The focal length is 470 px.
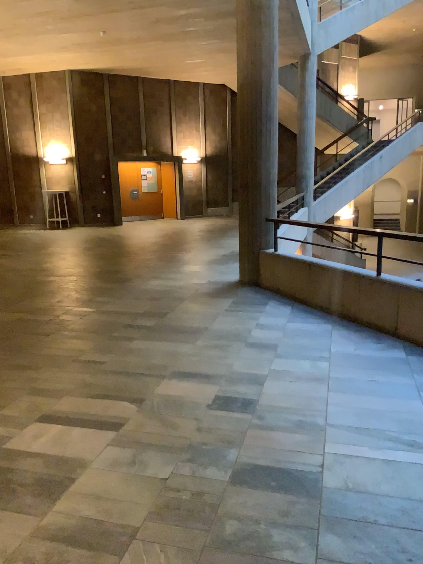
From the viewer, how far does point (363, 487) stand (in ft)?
7.43

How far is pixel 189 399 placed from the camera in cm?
325

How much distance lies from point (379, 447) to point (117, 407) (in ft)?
5.42

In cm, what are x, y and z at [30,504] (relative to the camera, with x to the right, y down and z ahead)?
(-85, 108, 221)

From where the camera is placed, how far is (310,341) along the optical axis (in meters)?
4.26

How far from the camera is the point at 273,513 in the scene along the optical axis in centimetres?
211

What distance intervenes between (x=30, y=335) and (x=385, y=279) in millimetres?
3462

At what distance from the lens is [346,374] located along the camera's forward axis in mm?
3529

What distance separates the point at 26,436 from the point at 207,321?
2425 millimetres

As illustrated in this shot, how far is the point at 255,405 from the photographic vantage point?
3.11 m

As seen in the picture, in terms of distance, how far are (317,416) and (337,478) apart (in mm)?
611

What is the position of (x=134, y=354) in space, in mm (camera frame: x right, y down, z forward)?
(-661, 685, 4070)

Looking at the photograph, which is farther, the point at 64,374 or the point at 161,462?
the point at 64,374

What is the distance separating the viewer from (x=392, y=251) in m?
4.56

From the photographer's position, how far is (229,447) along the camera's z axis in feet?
8.65

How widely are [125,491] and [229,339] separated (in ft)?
7.38

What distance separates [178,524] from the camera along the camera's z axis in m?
2.06

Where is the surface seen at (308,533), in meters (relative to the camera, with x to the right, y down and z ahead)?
(0.42, 1.09, 1.99)

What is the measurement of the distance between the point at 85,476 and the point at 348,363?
7.25 ft
